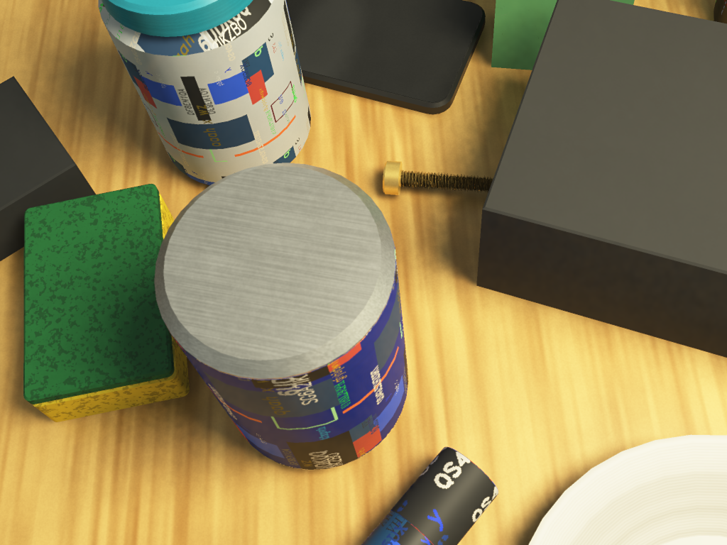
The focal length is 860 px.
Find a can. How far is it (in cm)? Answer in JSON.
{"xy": [290, 311], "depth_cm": 25.0}
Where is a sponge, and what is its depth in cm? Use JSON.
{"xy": [97, 306], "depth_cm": 34.8}
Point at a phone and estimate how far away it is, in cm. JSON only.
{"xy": [387, 48], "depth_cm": 42.5}
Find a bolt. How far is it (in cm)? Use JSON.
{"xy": [428, 180], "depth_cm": 38.6}
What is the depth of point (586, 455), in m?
0.33
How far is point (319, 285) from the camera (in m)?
0.25
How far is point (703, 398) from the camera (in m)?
0.34
